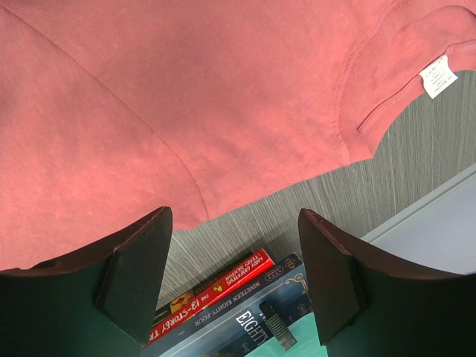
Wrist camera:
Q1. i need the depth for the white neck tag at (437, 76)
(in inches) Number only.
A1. 9.9

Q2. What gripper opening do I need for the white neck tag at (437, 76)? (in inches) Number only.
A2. 1.0

